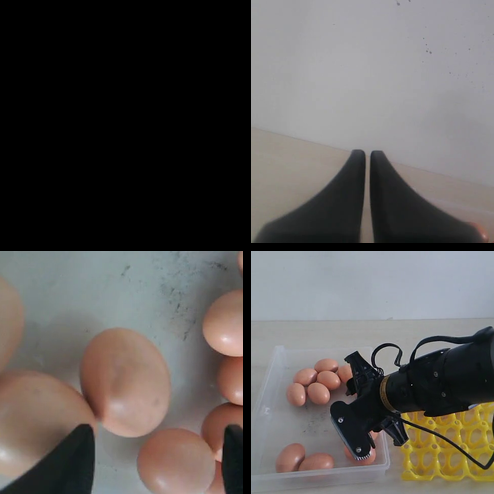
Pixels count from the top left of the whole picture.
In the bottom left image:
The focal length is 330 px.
Query: Distance between end-effector fingertips and the egg at pixel (175, 463)? Answer in inches.
Result: Approximately 2.9 in
